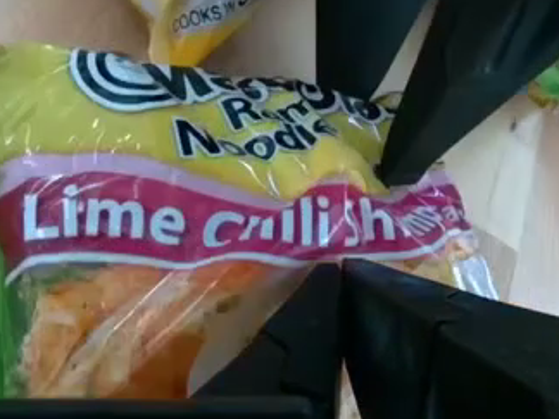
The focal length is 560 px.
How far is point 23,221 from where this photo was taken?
0.334 ft

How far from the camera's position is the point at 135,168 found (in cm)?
10.9

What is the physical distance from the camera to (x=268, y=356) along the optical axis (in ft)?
0.225

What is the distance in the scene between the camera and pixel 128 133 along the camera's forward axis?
0.111m

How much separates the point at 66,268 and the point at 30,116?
0.100 ft

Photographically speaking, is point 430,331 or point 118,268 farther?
point 118,268

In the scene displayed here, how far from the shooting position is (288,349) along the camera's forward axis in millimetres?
70

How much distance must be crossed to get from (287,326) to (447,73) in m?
0.071

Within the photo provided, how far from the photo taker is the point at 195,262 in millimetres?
108

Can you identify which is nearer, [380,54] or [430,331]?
[430,331]

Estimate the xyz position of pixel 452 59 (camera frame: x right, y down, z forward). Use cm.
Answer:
(3.7, -3.2, 11.8)

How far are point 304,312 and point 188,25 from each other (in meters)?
0.096

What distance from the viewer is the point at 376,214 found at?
4.90 inches

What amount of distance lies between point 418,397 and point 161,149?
2.82 inches

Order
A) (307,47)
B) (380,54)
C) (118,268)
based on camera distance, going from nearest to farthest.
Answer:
1. (118,268)
2. (380,54)
3. (307,47)

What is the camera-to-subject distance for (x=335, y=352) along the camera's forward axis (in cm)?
7.2

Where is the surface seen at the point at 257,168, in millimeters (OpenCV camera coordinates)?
(-5, -9, 118)

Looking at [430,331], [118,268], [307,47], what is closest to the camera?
[430,331]

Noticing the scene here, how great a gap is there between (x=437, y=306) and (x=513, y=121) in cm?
17.0

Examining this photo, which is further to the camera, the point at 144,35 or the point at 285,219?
the point at 144,35

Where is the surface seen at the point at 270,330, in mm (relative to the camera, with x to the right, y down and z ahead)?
(-1, 16, 76)

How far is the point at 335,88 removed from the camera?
0.147 m

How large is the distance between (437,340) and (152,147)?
0.234 feet
